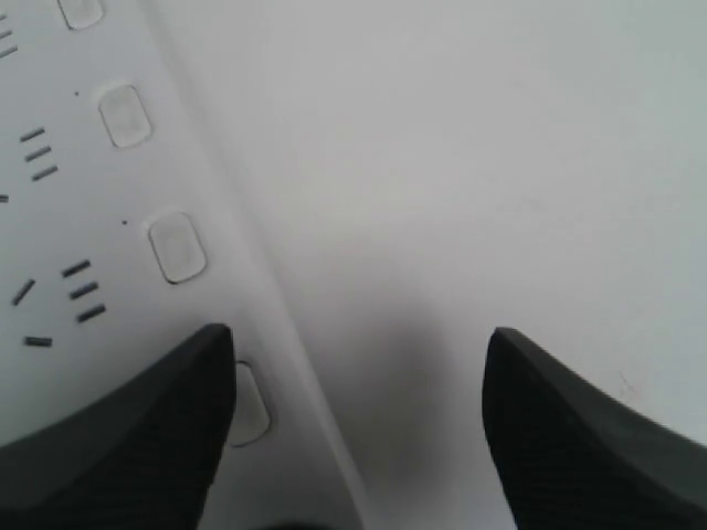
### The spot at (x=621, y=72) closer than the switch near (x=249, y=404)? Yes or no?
No

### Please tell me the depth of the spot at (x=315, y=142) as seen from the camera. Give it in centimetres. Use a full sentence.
From the lens, the spot at (x=315, y=142) is about 16.7 centimetres away.

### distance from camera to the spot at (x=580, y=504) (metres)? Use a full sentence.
The estimated depth of the spot at (x=580, y=504) from the camera is 0.076 metres.

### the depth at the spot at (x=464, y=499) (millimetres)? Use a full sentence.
Looking through the camera, the spot at (x=464, y=499) is about 140 millimetres away.

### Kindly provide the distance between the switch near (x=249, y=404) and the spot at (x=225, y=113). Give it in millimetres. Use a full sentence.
The distance separating the switch near (x=249, y=404) and the spot at (x=225, y=113) is roughly 91 millimetres.

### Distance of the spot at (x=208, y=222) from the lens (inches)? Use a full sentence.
The camera is separated from the spot at (x=208, y=222) by 5.5 inches.

